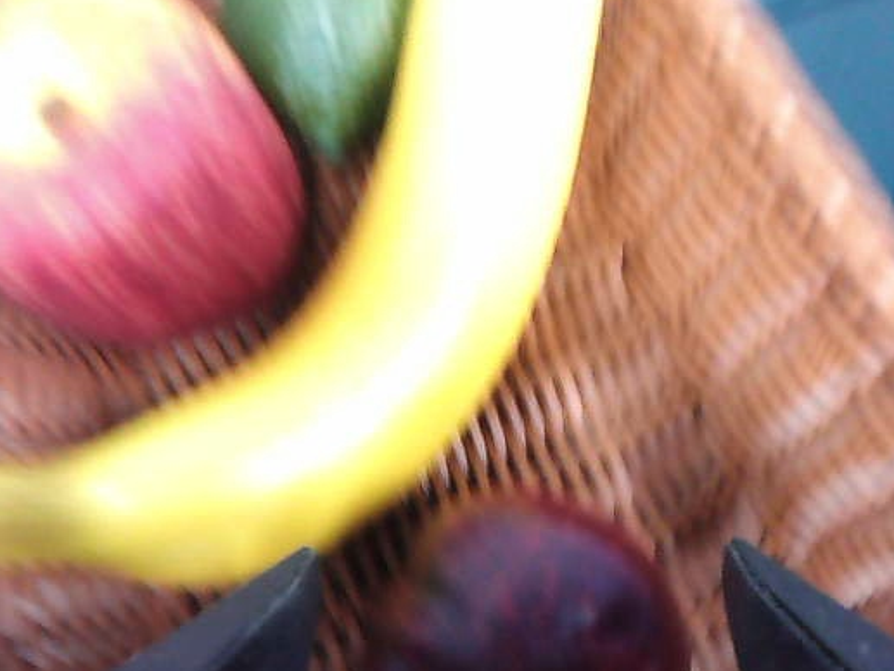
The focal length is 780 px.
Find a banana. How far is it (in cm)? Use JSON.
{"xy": [267, 462], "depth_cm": 14.4}
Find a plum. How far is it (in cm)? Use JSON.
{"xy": [524, 670], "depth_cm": 12.3}
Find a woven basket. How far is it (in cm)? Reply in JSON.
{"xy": [747, 364], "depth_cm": 17.7}
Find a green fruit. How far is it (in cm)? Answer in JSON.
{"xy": [313, 26], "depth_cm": 17.4}
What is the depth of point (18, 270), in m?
0.144
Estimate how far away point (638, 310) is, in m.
0.204
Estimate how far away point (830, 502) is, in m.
0.167
